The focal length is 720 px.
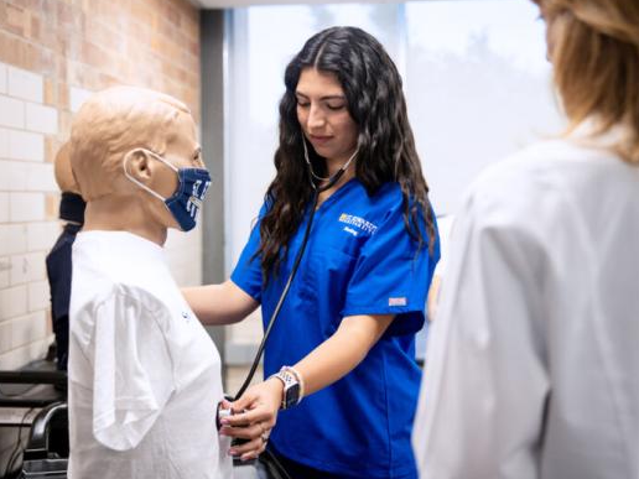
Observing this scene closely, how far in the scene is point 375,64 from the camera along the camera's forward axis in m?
1.47

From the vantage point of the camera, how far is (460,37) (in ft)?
15.4

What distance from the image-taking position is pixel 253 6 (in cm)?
472

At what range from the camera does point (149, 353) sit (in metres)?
0.96

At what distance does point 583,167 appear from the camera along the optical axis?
0.62 metres

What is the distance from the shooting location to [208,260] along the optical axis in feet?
15.9

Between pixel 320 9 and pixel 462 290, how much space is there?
14.5ft

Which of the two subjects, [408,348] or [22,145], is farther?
[22,145]

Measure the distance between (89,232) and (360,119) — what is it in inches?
24.7

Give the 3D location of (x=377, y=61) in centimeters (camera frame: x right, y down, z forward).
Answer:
(12, -36, 147)

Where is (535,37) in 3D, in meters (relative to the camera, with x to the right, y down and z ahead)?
(1.39, -1.30, 4.66)

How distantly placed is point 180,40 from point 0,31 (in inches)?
82.0

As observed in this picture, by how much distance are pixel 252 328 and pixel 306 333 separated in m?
3.61

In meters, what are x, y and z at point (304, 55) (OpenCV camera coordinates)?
(-0.03, -0.39, 1.51)

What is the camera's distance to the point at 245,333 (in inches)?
196

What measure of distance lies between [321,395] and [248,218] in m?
3.61

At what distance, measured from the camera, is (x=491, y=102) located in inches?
187

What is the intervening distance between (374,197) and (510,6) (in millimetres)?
3665

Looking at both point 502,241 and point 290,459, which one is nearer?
point 502,241

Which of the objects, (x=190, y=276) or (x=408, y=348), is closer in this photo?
(x=408, y=348)

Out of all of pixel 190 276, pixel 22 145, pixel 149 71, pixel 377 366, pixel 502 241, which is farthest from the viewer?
pixel 190 276

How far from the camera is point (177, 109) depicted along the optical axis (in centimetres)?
112

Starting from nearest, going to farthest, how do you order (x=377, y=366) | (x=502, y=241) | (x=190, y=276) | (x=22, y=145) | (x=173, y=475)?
(x=502, y=241), (x=173, y=475), (x=377, y=366), (x=22, y=145), (x=190, y=276)
